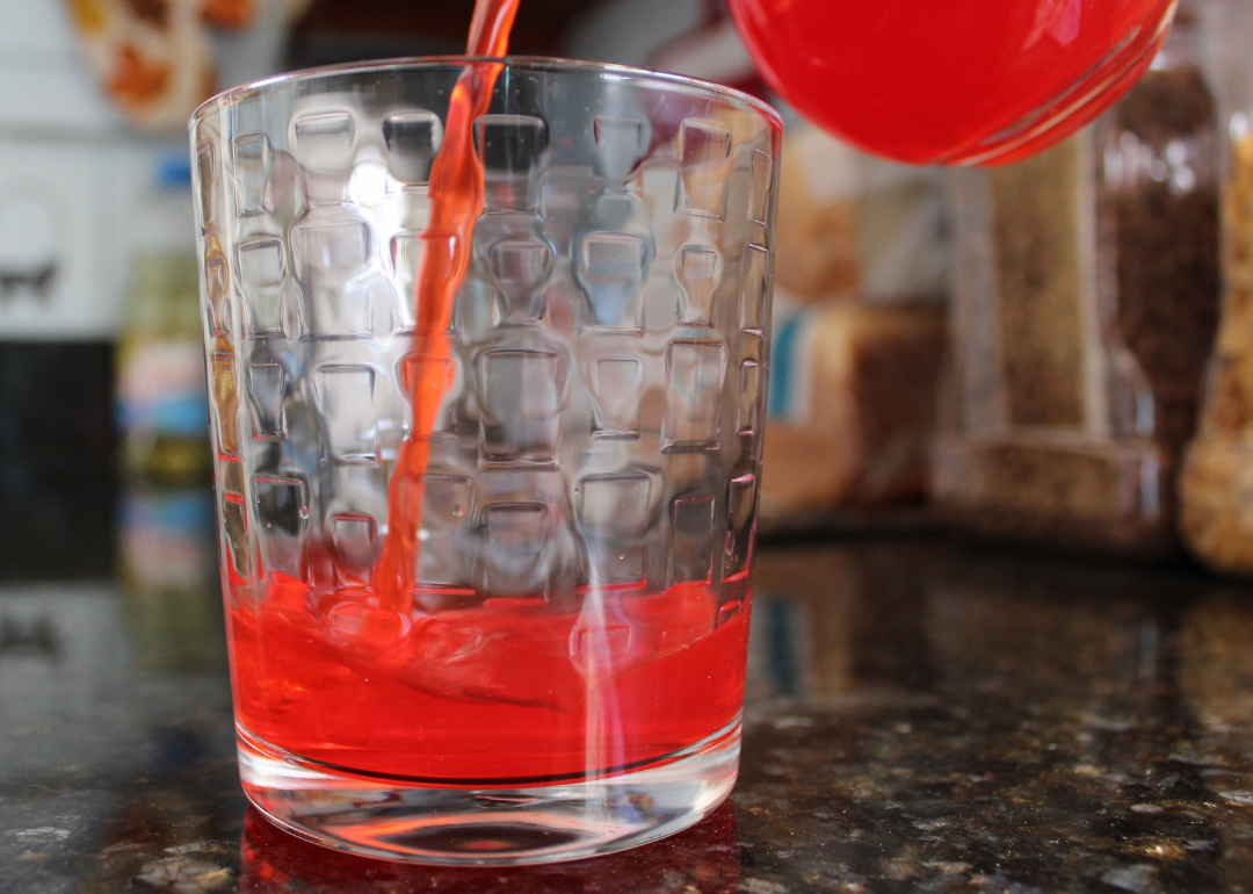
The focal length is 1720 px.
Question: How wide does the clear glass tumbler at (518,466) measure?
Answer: 7.9cm

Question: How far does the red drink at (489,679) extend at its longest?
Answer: 7.4cm

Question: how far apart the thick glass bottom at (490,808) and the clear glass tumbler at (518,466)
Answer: 4.9cm

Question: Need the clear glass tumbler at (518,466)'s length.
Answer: 11.7cm

